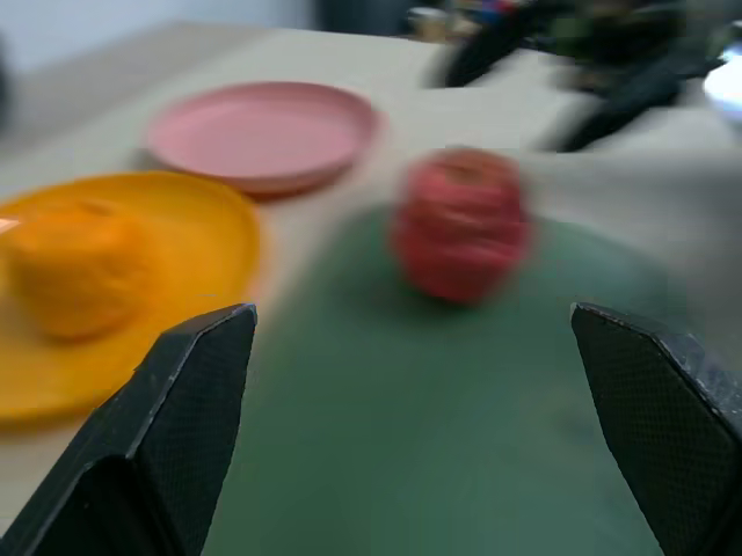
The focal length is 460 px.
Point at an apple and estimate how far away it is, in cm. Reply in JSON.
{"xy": [460, 220], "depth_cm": 20.5}
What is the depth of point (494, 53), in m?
0.24
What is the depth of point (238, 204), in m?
0.30
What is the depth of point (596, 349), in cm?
9.1
